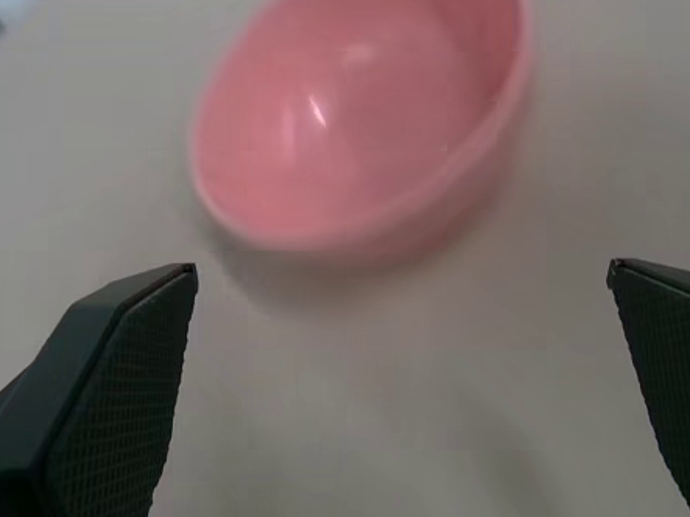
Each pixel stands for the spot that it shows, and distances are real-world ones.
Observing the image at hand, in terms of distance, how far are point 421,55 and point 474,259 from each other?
0.098 meters

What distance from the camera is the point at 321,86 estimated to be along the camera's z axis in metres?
0.278

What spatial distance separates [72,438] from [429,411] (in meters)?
0.156

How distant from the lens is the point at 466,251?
0.729 feet

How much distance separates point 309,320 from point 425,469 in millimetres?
77

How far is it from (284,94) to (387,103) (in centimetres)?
4.9

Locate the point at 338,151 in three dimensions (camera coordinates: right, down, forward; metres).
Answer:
(-0.003, -0.046, 0.263)

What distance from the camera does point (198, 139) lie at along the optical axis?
0.832 ft

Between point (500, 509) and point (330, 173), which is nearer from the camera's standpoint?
point (500, 509)

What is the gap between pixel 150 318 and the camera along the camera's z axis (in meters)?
0.080

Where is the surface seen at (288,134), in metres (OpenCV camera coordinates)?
(-0.025, -0.055, 0.273)

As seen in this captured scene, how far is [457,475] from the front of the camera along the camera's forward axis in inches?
7.33

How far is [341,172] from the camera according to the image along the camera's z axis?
25.8 cm

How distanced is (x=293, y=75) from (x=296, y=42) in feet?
0.049

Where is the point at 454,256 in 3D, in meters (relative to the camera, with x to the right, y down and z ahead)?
(0.040, -0.001, 0.224)

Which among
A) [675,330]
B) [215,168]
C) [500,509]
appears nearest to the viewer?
[675,330]

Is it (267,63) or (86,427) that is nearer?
(86,427)

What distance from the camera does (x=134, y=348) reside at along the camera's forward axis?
0.243 feet

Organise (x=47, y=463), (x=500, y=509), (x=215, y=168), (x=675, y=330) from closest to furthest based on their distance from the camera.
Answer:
(x=47, y=463) < (x=675, y=330) < (x=500, y=509) < (x=215, y=168)

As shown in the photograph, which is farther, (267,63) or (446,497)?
(267,63)

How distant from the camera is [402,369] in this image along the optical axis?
216 mm

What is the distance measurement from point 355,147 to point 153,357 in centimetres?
19.2

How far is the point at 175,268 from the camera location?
0.097 meters
